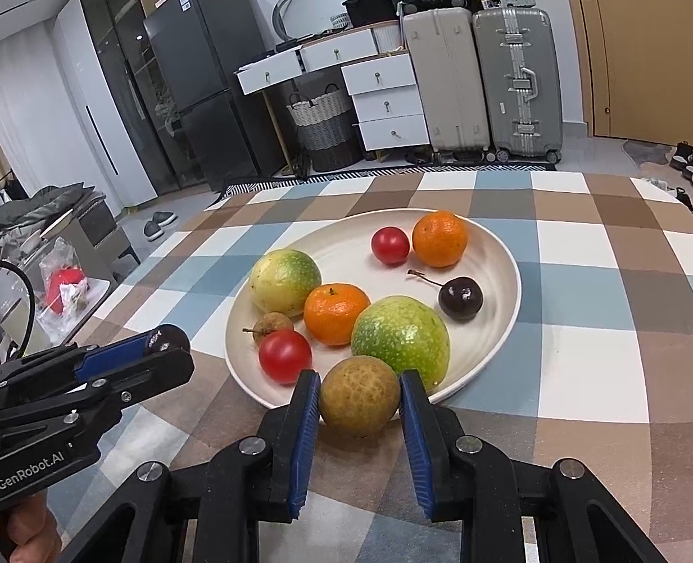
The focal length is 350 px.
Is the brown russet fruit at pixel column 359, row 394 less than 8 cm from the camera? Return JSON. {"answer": false}
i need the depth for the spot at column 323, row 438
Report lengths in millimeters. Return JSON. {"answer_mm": 189}
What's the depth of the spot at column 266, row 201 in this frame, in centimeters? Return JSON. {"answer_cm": 53.7}
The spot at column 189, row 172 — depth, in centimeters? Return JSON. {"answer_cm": 312.7}
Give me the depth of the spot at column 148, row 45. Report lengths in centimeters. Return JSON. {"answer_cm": 220.7}
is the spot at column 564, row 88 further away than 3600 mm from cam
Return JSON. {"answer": false}
